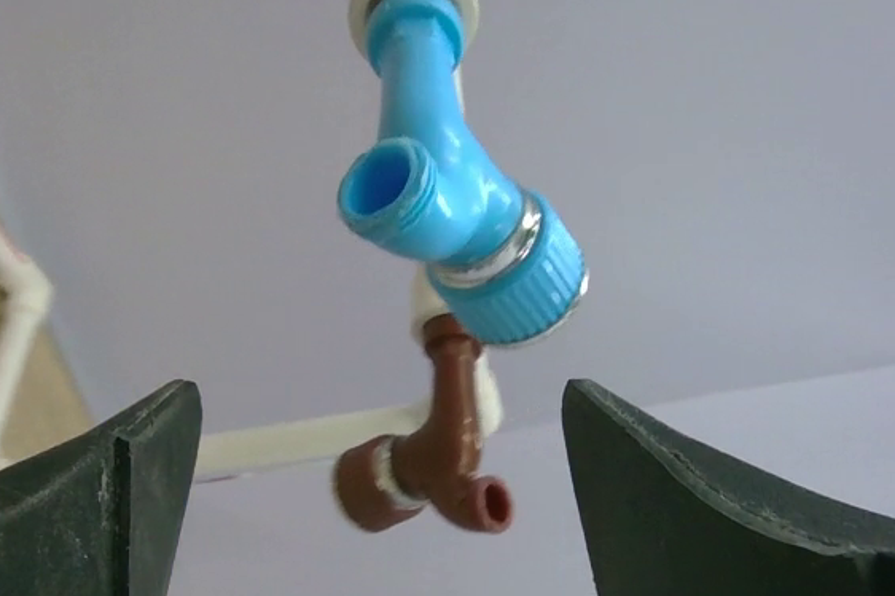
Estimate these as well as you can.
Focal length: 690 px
If this scene were split into depth-ordered layers for compositing, would the layer for the blue faucet near (461, 219) sit above the layer for the brown faucet near (448, 434)? Yes
If the blue faucet near (461, 219) is ranked as more distant from the camera than the brown faucet near (448, 434), is that ranking correct or wrong? Wrong
